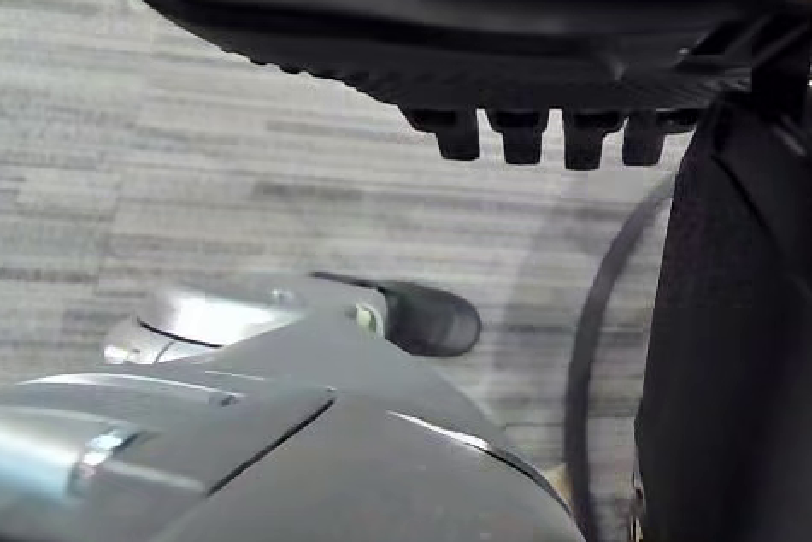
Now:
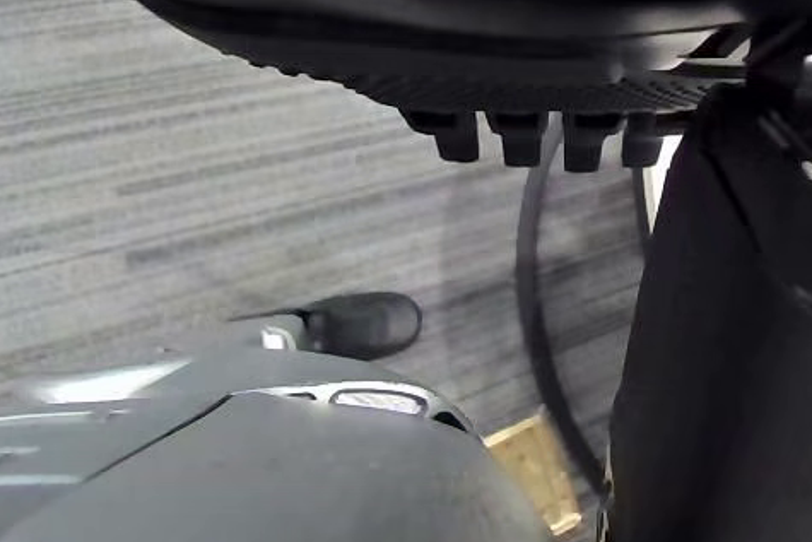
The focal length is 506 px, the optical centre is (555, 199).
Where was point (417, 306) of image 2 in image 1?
[480, 319]
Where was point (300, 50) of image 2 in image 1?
on the gripper
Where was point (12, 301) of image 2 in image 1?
[151, 192]
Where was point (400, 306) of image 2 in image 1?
[465, 314]
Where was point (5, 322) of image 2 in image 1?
[138, 207]
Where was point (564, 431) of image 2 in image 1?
[578, 496]
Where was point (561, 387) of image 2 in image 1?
[589, 451]
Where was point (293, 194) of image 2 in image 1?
[411, 178]
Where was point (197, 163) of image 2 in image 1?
[343, 124]
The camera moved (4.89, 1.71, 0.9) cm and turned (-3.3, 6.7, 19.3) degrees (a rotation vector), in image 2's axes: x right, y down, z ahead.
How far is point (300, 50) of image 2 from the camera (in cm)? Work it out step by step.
In image 1: it moves with the camera, so can't triangulate
Estimated depth ≈ 6.2 cm
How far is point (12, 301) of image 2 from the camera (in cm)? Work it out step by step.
In image 1: (151, 192)
Lens distortion: too large to triangulate
Estimated depth ≈ 46.7 cm
